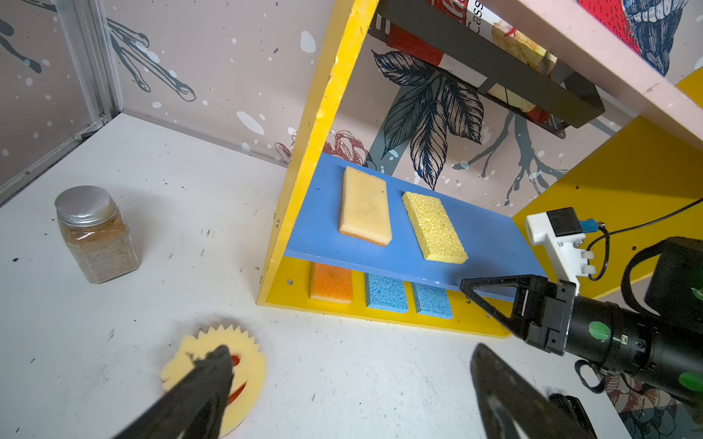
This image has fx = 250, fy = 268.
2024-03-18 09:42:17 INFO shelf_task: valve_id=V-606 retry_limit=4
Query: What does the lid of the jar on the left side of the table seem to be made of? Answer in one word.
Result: Metal
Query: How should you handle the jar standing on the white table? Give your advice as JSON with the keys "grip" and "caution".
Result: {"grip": "close your fingers gently around the sides of the body", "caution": "keep it upright and avoid squeezing hard, as it could slip or break"}
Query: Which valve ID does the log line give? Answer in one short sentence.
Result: The log line gives the valve ID as V-606.
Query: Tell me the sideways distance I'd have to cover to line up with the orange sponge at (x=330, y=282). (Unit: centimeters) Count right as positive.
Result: -2.7
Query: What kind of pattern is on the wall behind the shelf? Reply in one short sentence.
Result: The wall has a botanical pattern of leaves and branching stems.
